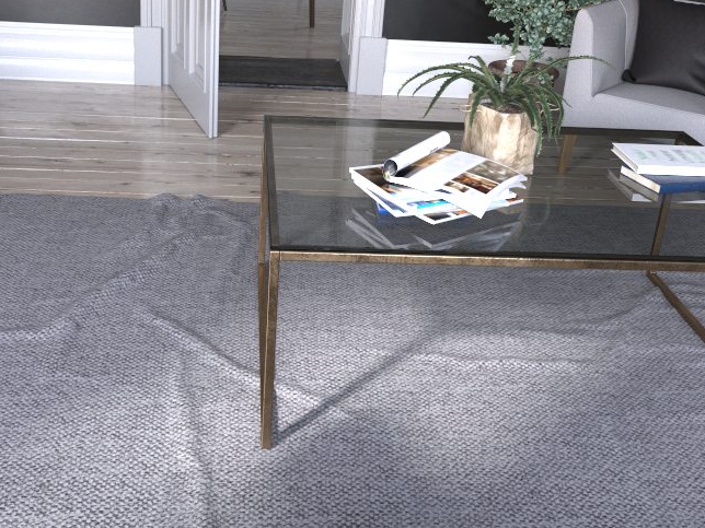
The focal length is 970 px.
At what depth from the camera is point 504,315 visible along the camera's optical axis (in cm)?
323

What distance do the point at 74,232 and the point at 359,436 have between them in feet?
5.23

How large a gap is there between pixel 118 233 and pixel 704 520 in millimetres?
2246

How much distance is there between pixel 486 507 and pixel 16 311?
1.59 meters

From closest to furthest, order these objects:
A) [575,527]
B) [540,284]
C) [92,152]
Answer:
[575,527], [540,284], [92,152]

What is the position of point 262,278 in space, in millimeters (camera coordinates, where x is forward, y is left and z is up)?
(3296, 308, -48)

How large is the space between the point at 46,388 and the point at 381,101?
343 centimetres

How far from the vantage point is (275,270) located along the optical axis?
225 centimetres

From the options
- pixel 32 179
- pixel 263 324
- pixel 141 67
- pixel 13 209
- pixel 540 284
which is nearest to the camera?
pixel 263 324

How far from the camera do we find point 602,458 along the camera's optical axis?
2.53m

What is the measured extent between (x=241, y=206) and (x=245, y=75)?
213 cm

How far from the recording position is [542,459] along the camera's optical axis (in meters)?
2.51

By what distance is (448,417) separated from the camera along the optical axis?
2.65 meters

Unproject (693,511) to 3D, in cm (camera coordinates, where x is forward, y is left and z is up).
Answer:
(237, -81, -59)

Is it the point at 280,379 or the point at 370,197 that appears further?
the point at 280,379

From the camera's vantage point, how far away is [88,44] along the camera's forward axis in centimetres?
549

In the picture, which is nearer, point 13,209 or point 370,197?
point 370,197

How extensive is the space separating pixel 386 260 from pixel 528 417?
72 cm

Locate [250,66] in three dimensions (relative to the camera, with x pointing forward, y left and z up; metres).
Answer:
(6.08, 0.65, 1.25)

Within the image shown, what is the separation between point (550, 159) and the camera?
9.77 ft

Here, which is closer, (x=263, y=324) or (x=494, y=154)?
(x=494, y=154)

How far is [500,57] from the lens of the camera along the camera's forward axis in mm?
5762

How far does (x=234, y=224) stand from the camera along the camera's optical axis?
375 cm
